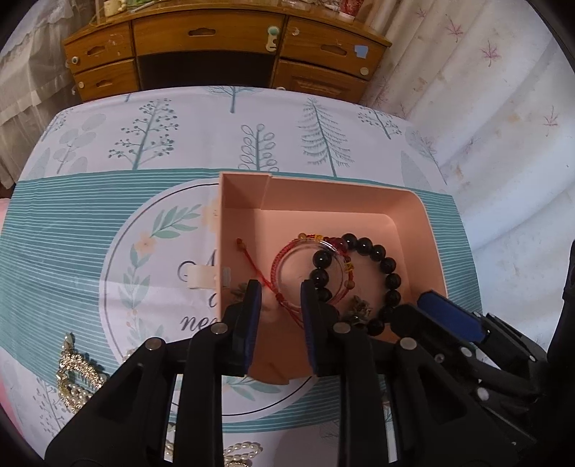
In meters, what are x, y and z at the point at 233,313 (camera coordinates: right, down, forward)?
(-0.022, 0.039, 0.091)

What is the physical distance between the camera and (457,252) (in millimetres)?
224

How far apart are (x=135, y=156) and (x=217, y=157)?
0.301 feet

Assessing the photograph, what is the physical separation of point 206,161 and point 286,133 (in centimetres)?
9.7

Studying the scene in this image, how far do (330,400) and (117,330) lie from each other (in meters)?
0.177

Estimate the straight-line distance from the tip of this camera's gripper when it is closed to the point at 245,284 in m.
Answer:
0.037

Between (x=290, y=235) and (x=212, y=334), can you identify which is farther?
(x=290, y=235)

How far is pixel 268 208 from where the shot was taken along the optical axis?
0.187 meters

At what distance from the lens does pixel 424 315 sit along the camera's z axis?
0.090 meters

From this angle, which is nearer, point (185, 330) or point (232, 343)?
point (232, 343)

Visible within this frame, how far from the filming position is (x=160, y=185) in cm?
18.0

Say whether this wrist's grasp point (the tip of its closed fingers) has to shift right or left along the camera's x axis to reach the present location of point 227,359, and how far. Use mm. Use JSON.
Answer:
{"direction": "left", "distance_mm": 19}

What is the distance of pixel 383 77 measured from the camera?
56.1 centimetres

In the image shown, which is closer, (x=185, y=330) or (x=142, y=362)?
(x=142, y=362)

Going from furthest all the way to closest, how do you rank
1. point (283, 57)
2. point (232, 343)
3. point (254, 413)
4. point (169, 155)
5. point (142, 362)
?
point (283, 57) → point (169, 155) → point (254, 413) → point (232, 343) → point (142, 362)

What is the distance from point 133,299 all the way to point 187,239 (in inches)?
2.65

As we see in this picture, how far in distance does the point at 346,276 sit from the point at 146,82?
34.78 inches

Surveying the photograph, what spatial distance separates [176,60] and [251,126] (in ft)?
1.994

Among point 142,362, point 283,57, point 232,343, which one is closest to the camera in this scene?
point 142,362

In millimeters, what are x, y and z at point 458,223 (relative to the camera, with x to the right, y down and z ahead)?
(257, -4, 248)

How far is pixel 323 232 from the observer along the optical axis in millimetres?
191

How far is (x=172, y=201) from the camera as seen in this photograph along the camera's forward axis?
0.579ft

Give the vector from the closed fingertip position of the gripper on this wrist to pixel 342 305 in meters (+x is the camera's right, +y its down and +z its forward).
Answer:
(0.048, 0.028, 0.031)

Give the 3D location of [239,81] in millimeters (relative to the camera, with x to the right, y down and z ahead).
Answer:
(-149, -500, 639)

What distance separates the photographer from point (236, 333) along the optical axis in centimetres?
7.6

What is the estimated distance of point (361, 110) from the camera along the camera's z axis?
30.1 cm

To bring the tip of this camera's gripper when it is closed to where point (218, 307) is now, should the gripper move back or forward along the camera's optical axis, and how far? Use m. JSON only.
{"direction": "back", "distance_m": 0.025}
